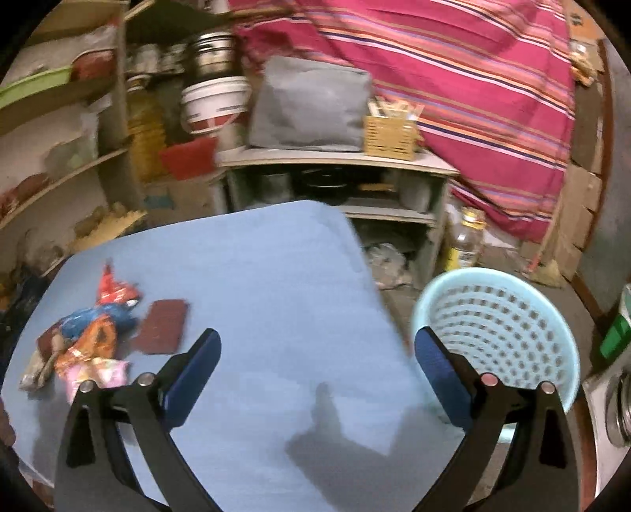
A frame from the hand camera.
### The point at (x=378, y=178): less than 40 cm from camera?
no

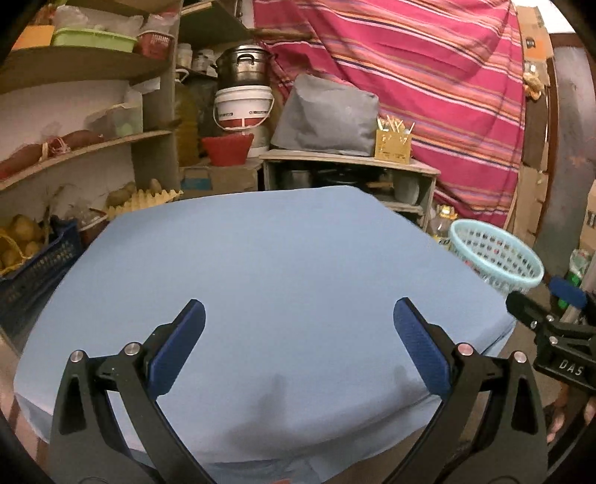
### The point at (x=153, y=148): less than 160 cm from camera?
yes

